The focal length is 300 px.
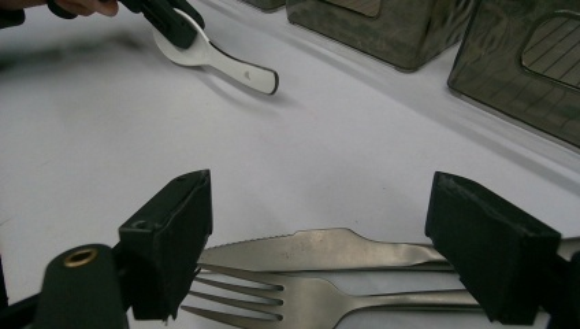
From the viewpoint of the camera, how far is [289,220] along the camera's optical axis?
0.493ft

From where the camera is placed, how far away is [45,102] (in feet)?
0.815

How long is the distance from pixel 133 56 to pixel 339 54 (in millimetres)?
197

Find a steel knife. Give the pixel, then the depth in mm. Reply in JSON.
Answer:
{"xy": [327, 247], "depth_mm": 138}

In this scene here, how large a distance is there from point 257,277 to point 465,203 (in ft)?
0.293

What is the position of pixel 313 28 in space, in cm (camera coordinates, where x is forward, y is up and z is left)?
(27.5, 12.6, -2.2)

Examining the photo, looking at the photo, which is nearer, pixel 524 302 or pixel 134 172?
pixel 524 302

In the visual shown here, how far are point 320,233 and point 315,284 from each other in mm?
25

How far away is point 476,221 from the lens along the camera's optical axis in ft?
0.245

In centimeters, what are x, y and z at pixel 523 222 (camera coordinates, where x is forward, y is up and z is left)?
(6.5, -1.3, -5.1)

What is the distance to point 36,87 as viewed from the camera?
26.6cm

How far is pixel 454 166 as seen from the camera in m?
0.163

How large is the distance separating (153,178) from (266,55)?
14.7cm

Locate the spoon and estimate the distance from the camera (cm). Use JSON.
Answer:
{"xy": [229, 65], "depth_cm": 23.1}

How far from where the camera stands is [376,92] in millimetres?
212

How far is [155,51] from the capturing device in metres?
0.290

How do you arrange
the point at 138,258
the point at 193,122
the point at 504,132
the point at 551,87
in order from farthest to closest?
the point at 193,122 → the point at 504,132 → the point at 551,87 → the point at 138,258

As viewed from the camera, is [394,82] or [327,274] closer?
[327,274]

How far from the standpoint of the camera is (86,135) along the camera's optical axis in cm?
21.3
